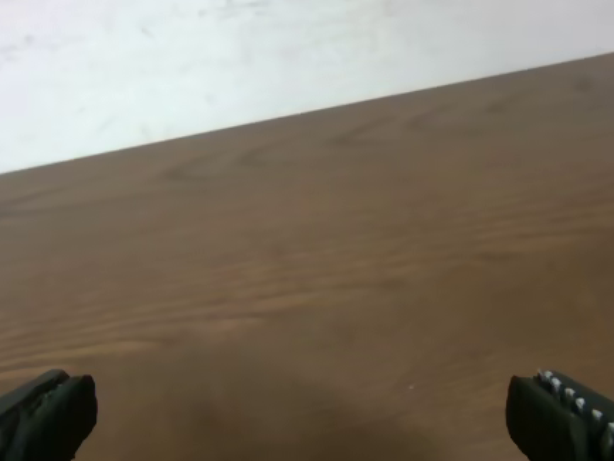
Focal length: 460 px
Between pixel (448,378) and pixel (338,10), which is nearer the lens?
pixel (448,378)
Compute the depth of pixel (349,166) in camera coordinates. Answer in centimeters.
49.7 centimeters
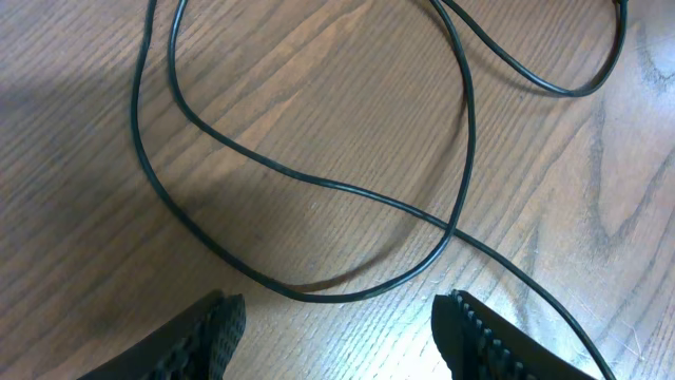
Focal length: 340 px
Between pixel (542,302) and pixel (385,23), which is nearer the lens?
pixel (542,302)
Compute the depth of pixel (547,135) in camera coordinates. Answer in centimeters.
24.2 centimeters
